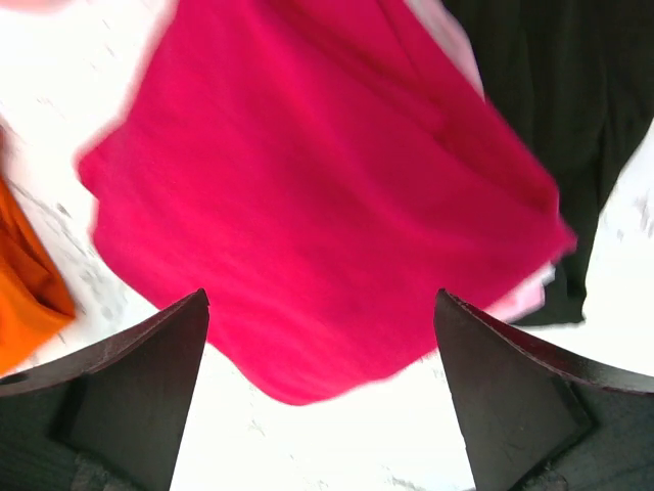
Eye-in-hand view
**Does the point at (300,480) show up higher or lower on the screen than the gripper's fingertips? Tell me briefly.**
In the frame, the point at (300,480) appears lower than the gripper's fingertips.

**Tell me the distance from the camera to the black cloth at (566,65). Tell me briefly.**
Close to 19.0 centimeters.

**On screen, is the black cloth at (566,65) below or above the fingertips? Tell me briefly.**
In the photo, the black cloth at (566,65) is above the fingertips.

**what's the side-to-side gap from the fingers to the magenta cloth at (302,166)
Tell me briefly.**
Maybe 0.8 centimeters left.

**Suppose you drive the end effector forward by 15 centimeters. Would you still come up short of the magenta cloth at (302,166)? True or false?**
False.

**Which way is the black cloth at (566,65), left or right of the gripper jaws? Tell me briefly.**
Right.

